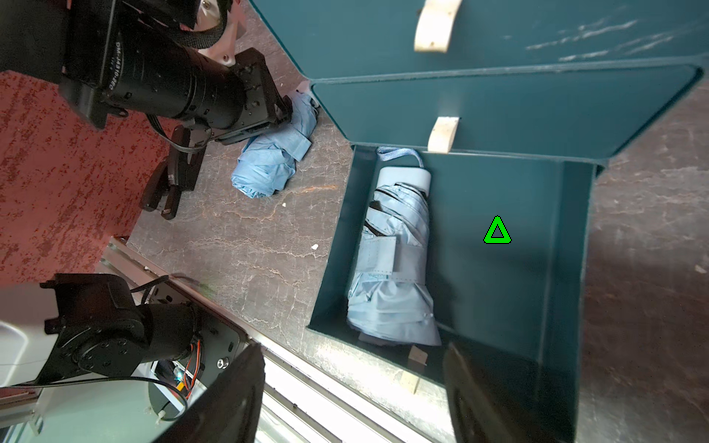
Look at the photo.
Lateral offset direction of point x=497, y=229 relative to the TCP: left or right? Right, judging by the image.
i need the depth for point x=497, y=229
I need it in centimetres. Somewhere near 23.6 centimetres.
